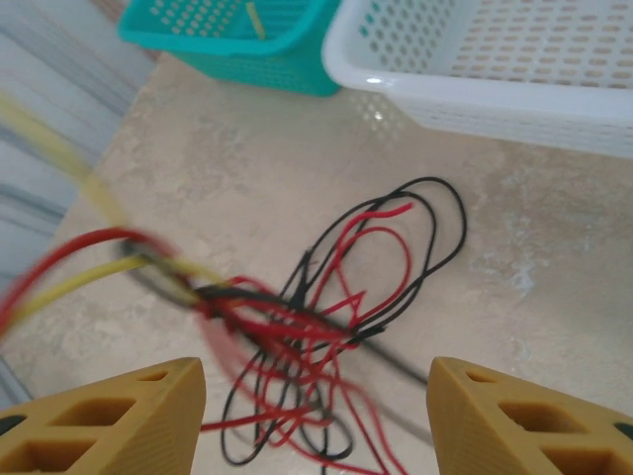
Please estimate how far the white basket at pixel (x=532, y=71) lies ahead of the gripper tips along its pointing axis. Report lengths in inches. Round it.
10
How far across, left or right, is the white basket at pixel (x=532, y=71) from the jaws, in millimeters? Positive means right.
+161
